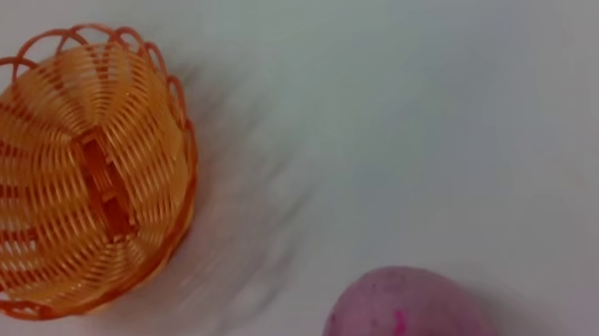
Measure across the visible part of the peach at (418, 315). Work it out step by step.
Real size ≈ 5.5 cm
Edges: (330, 315), (487, 315)
Size in pixels = 487 - 330 = 157 px
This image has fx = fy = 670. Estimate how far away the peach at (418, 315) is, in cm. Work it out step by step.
Depth = focal length · real size / size in pixels = 670 · 5.5 / 157 = 23.5 cm
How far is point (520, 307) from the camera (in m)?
0.258
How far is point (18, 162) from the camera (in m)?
0.361
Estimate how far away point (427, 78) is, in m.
0.334
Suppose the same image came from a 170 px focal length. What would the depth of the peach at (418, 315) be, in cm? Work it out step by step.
Depth = focal length · real size / size in pixels = 170 · 5.5 / 157 = 6.0 cm
